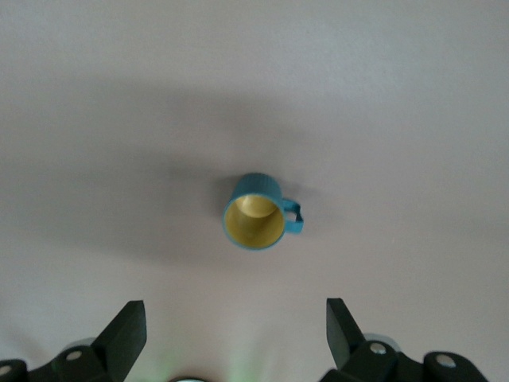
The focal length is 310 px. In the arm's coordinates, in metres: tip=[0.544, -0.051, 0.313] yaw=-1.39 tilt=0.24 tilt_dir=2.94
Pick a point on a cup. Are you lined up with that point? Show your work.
Cup: at (257, 220)
Going straight down, the gripper lands at: (265, 162)
Gap right in the picture: about -0.013 m
Gap up in the picture: about -0.091 m
Picture right, in the arm's axes = (cos(yaw), sin(yaw)) = (cos(-1.39), sin(-1.39)) = (0.180, -0.984)
Picture up, in the arm's axes = (-sin(yaw), cos(yaw)) = (0.984, 0.180)
Move = gap right * picture right + gap up * picture up = -0.013 * (0.180, -0.984) + (-0.091) * (0.984, 0.180) = (-0.092, -0.004) m
Target = tip + move = (0.544, -0.051) + (-0.092, -0.004) = (0.452, -0.055) m
Length of the move = sqrt((-0.092)^2 + (-0.004)^2) = 0.092 m
Lined up (within 0.02 m)? 0.092 >= 0.02, so no
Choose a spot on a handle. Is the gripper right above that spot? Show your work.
Handle: at (294, 227)
Going straight down, the gripper lands at: (265, 162)
Gap right in the picture: about 0.043 m
Gap up in the picture: about -0.076 m
Picture right, in the arm's axes = (cos(yaw), sin(yaw)) = (cos(-1.39), sin(-1.39)) = (0.180, -0.984)
Picture up, in the arm's axes = (-sin(yaw), cos(yaw)) = (0.984, 0.180)
Move = gap right * picture right + gap up * picture up = 0.043 * (0.180, -0.984) + (-0.076) * (0.984, 0.180) = (-0.067, -0.056) m
Target = tip + move = (0.544, -0.051) + (-0.067, -0.056) = (0.477, -0.107) m
Length of the move = sqrt((-0.067)^2 + (-0.056)^2) = 0.087 m
Lined up (within 0.02 m)? 0.087 >= 0.02, so no
